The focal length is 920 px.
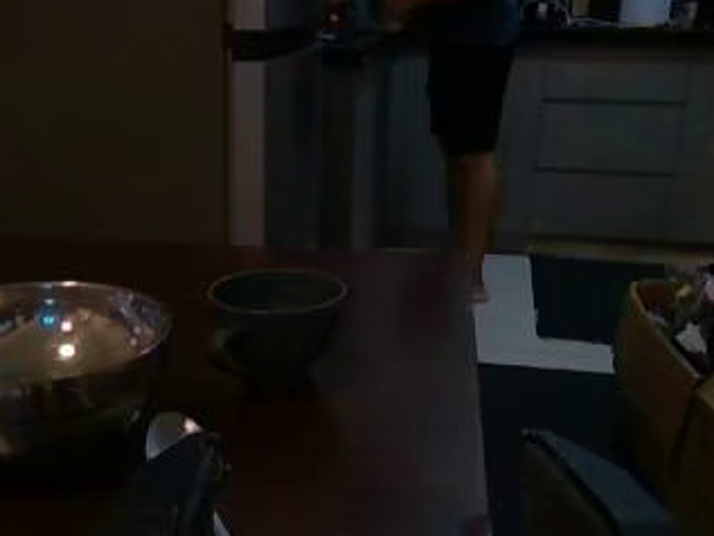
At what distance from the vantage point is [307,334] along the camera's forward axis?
0.570 meters

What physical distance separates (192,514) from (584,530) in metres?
0.038

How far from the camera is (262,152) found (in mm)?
1308

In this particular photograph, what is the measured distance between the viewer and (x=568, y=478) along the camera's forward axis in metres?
0.094

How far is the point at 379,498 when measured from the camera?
18.63 inches

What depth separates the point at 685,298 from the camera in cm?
176.4

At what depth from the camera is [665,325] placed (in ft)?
5.710

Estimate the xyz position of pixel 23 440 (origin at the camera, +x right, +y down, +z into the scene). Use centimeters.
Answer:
(-17.3, 8.9, 45.0)

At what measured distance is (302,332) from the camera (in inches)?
22.35

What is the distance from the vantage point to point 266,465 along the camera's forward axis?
0.501 metres

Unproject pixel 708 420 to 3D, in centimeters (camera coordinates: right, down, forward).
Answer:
(53.1, 23.3, 141.0)

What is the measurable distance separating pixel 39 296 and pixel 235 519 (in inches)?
8.51

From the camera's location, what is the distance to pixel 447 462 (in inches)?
20.30

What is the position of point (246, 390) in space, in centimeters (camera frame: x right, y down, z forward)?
(-7.4, 8.2, 59.2)

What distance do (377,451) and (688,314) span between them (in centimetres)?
130.6
